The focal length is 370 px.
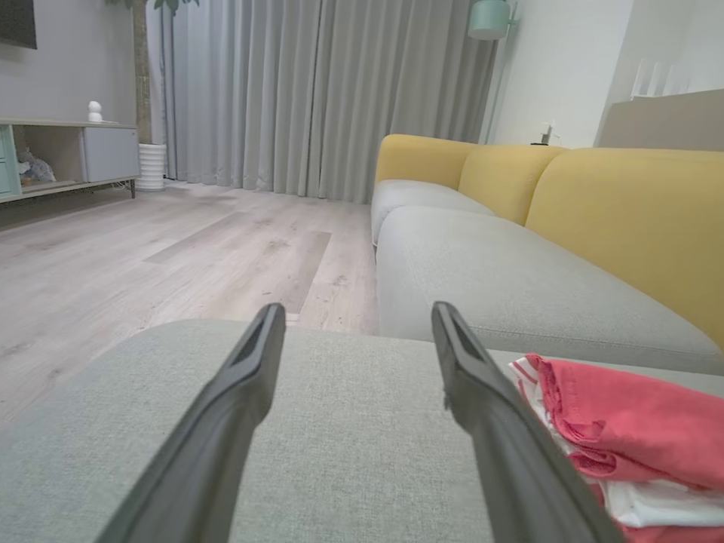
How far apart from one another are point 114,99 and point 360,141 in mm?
1964

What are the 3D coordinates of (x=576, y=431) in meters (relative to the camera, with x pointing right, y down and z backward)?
(0.147, 0.110, -0.247)

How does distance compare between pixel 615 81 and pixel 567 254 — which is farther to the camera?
pixel 615 81

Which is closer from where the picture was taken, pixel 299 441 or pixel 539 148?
pixel 299 441

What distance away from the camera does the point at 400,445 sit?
25.7 centimetres

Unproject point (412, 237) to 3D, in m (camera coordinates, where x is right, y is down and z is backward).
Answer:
(0.142, -0.097, -1.057)

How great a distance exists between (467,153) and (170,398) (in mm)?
2690

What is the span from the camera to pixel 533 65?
2.470 m

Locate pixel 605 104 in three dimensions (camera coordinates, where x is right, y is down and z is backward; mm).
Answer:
(1077, -739, -1637)

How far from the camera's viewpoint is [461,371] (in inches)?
3.10

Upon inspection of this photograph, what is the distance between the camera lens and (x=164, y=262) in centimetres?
154.0

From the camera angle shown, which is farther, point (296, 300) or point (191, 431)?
point (296, 300)

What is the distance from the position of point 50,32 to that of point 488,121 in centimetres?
313.9

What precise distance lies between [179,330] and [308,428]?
0.220 meters

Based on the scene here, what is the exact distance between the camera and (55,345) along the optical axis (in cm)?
90.2

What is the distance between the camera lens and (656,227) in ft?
2.880

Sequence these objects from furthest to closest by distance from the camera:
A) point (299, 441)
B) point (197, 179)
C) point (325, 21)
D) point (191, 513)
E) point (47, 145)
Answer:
point (197, 179) > point (325, 21) > point (47, 145) > point (299, 441) > point (191, 513)

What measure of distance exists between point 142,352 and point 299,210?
2.616 m

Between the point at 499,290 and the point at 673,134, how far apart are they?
112.0 centimetres

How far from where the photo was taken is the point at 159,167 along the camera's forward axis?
2871 mm

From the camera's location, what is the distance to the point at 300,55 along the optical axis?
3.259 metres

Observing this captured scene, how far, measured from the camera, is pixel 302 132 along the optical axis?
11.322 ft

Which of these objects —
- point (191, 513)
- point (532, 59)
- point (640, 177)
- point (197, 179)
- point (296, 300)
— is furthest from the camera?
point (197, 179)
